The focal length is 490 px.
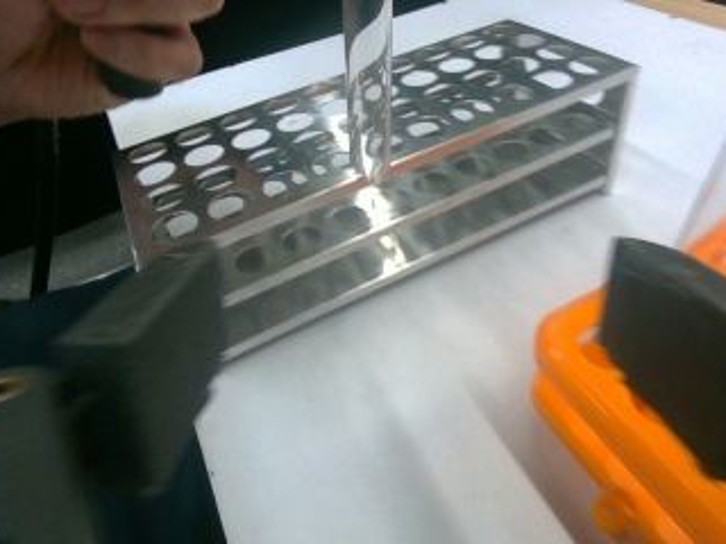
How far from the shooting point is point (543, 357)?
161mm

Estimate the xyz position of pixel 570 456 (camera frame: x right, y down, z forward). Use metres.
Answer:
(0.078, 0.069, 0.181)

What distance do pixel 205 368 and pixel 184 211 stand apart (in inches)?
5.07

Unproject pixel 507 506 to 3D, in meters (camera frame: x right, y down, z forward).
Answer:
(0.051, 0.083, 0.173)

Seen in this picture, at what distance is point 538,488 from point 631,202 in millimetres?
177

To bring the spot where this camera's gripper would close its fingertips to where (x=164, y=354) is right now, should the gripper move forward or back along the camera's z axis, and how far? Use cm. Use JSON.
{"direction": "back", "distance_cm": 3.6}

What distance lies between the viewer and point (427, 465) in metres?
0.187

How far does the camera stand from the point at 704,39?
403mm

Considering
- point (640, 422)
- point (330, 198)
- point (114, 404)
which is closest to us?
point (114, 404)

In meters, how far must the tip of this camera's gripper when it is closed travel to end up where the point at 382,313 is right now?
0.131

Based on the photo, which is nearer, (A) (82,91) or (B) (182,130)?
(A) (82,91)

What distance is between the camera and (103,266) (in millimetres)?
1252

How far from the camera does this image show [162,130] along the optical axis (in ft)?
1.295

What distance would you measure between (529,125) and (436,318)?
4.43 inches

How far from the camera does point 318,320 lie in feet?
0.802

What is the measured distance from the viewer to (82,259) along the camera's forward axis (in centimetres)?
127.0

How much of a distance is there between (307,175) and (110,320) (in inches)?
5.69

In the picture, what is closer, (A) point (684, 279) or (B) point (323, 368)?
(A) point (684, 279)

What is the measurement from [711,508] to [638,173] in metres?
0.223

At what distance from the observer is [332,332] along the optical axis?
23.9 centimetres

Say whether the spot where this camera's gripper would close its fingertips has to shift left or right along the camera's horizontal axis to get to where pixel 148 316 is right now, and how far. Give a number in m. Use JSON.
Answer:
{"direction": "left", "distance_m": 0.044}

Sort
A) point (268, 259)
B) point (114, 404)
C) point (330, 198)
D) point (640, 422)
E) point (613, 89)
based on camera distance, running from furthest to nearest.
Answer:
point (613, 89)
point (268, 259)
point (330, 198)
point (640, 422)
point (114, 404)

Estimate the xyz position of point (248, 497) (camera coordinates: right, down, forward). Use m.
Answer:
(-0.044, 0.086, 0.188)

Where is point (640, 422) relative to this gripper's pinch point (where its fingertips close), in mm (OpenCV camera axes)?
(67, 34, 25)

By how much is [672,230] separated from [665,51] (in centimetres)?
23.0

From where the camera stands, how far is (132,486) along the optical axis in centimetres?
7.3

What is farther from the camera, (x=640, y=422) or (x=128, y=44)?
(x=128, y=44)
